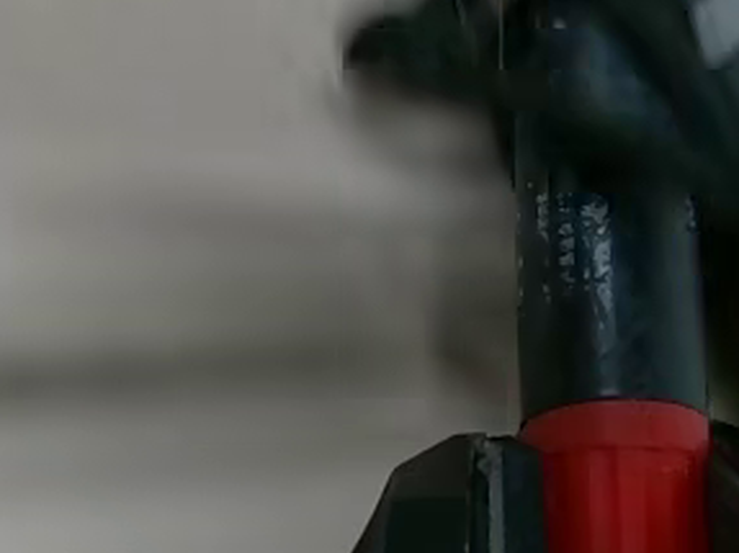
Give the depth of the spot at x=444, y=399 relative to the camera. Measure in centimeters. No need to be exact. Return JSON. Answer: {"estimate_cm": 12}
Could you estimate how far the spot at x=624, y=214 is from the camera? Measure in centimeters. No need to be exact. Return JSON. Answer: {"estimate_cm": 9}
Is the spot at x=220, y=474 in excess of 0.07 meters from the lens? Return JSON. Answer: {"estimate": true}
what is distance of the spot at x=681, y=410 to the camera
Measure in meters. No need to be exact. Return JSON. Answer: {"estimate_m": 0.09}
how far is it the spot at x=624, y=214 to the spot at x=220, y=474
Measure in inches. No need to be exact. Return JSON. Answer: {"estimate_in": 2}
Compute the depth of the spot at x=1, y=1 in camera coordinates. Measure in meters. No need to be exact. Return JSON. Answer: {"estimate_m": 0.12}
